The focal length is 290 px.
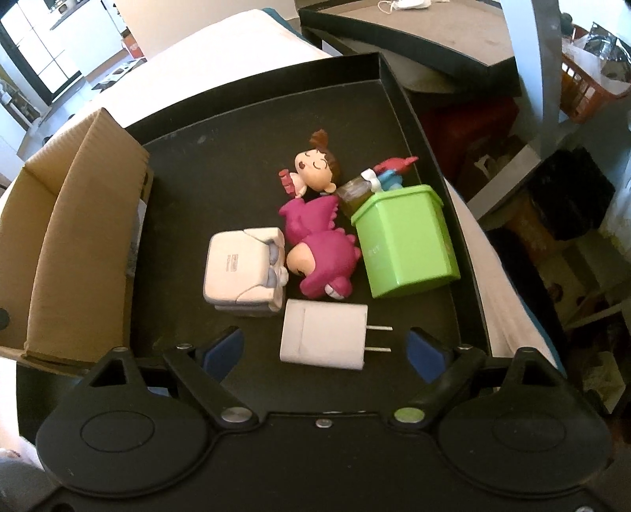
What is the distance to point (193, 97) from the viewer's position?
0.787ft

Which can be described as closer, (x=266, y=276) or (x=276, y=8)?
(x=266, y=276)

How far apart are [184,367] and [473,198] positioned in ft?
1.735

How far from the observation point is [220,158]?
23.7 cm

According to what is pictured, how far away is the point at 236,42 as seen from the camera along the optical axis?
332mm

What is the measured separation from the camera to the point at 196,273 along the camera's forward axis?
0.198 metres

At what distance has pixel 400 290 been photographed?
14.6cm

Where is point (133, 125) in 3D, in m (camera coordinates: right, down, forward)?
(-0.210, -0.149, 0.249)

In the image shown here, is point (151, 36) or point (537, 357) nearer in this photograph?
point (537, 357)

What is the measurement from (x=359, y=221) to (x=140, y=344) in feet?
0.592

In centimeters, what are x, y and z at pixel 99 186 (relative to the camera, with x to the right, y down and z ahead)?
(-16.6, -5.5, 16.6)

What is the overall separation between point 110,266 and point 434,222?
20.9cm

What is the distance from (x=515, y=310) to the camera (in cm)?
15.0

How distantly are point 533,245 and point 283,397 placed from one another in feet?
1.742

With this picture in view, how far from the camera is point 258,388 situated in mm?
162

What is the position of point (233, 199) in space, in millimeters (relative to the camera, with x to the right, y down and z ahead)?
(-70, -47, 217)

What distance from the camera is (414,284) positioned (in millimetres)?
136

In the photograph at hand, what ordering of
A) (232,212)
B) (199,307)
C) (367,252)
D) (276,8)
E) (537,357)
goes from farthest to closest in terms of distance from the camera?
(276,8), (232,212), (199,307), (367,252), (537,357)

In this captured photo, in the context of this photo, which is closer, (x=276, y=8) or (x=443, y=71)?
(x=443, y=71)

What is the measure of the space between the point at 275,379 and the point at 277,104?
0.238 metres

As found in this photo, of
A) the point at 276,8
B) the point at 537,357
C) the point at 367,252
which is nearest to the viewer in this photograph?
the point at 537,357

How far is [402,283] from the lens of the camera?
0.428 feet

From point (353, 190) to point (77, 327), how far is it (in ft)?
0.623
